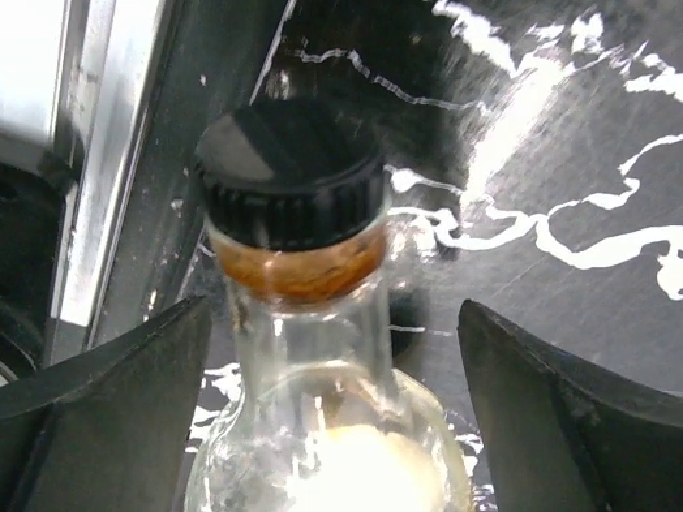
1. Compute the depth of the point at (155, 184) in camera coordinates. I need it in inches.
5.4 inches, roughly.
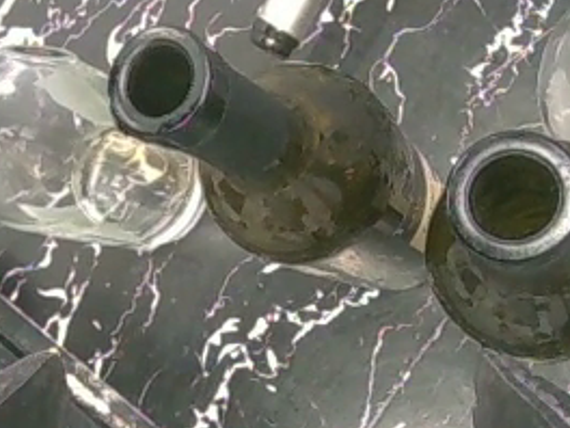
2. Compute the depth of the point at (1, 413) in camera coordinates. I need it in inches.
4.5 inches, roughly.
